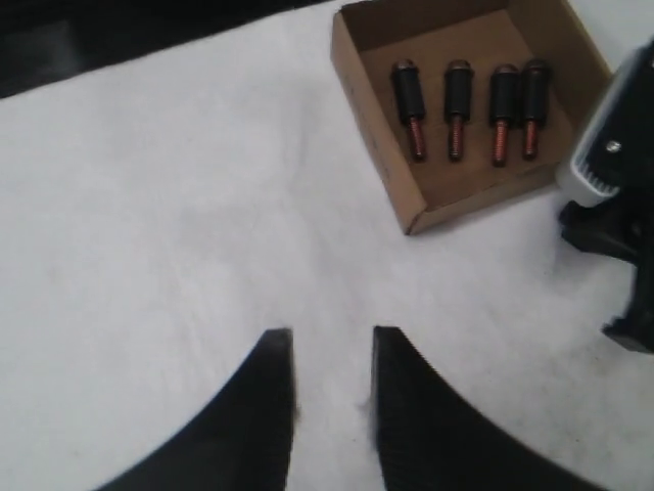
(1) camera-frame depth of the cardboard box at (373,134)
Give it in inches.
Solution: 13
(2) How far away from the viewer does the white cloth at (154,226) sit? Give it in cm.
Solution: 31
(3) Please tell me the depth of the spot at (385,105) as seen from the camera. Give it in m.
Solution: 0.35
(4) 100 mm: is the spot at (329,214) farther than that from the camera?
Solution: yep
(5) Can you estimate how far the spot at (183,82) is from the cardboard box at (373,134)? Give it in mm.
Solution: 127
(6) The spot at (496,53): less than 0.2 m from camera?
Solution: nope
